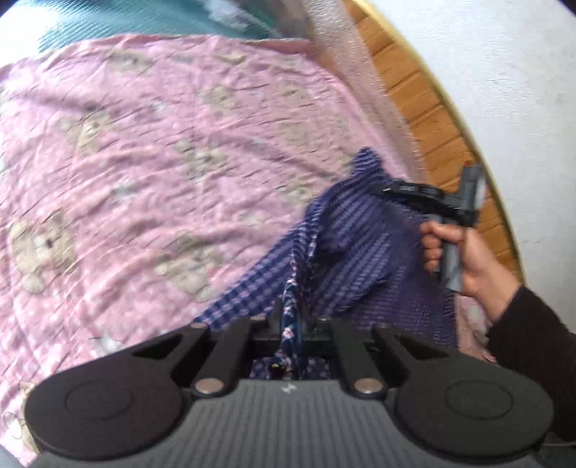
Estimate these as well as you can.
1. how far past the spot at pixel x=438, y=373 is the spot at pixel x=247, y=77, depth-wise
~0.299 m.
2. The spot at pixel x=72, y=345 to the spot at pixel x=252, y=174, how far?
~0.248 m.
3. Report the depth value at the spot at pixel x=363, y=53.
~0.416 m.
4. Which object has the greater depth, the spot at pixel x=215, y=147 or the spot at pixel x=82, y=176?
The spot at pixel x=215, y=147.
5. farther from camera: the spot at pixel x=252, y=174 or the spot at pixel x=72, y=345?
The spot at pixel x=252, y=174.
6. how far is the spot at pixel x=438, y=373 from the spot at pixel x=247, y=77 in real life
~0.435 m.
7. I want to know how far the spot at pixel x=215, y=147 is from the spot at pixel x=82, y=176.
~0.147 m.
